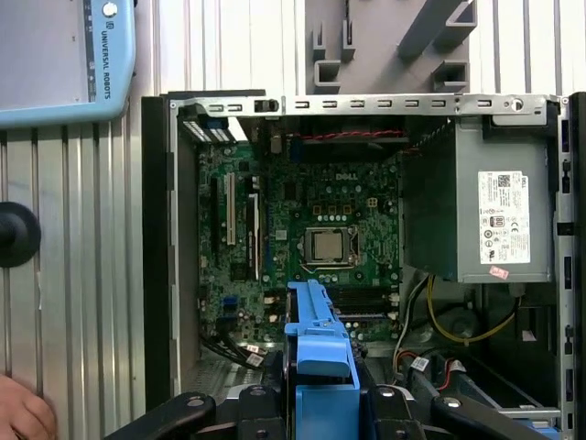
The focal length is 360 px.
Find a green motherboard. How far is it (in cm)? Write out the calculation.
Position in the image: (284, 219)
Opposite edges: (200, 240), (398, 240)
Size in pixels = 398 - 200 = 198 px
Actual size ≈ 24.2 cm
Depth = focal length × actual size / size in pixels = 360 × 24.2 / 198 = 44.0 cm
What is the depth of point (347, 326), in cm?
43.0
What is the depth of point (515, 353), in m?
0.368
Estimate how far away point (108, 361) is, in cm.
45.9
